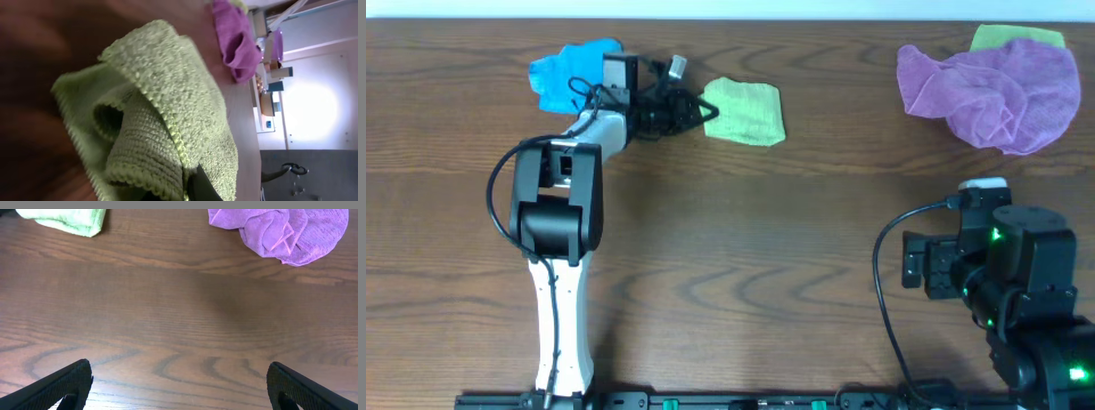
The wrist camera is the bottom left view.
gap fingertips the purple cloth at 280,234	42.5 centimetres
